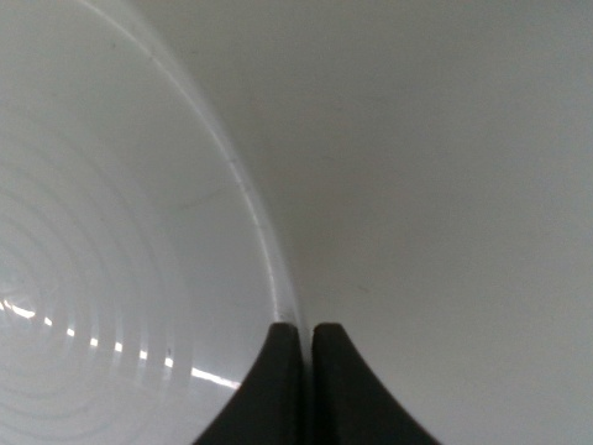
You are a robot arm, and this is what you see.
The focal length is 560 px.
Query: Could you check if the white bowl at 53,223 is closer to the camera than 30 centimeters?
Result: Yes
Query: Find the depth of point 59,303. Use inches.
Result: 5.5 inches
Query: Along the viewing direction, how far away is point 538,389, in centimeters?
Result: 18.3 centimeters
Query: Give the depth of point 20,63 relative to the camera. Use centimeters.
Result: 12.4 centimeters
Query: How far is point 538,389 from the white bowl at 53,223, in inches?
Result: 6.1 inches
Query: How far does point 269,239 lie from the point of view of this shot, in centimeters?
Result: 19.9 centimeters
